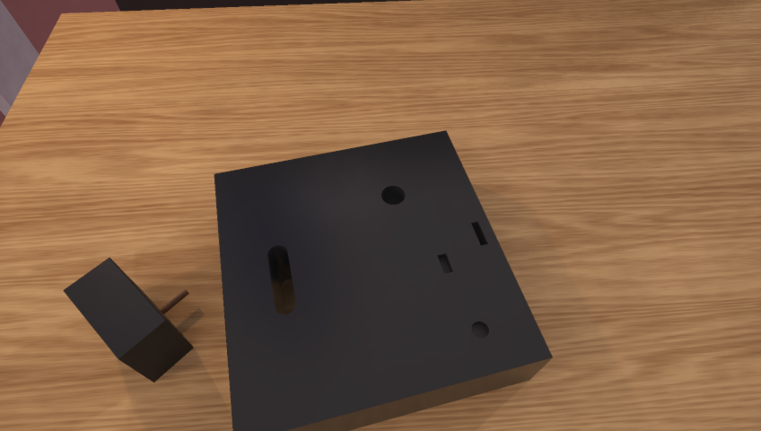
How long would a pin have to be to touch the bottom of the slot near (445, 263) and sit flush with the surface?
About 5 mm
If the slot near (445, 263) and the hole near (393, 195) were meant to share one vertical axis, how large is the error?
About 62 mm
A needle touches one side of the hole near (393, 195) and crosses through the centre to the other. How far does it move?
About 16 mm
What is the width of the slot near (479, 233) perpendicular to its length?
About 5 mm
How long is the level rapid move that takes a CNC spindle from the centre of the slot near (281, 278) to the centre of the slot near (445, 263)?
About 101 mm
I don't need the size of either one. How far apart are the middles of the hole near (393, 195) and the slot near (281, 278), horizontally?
About 94 mm
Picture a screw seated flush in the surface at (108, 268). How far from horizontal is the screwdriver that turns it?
About 90 deg
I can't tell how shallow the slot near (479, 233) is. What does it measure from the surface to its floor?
About 10 mm
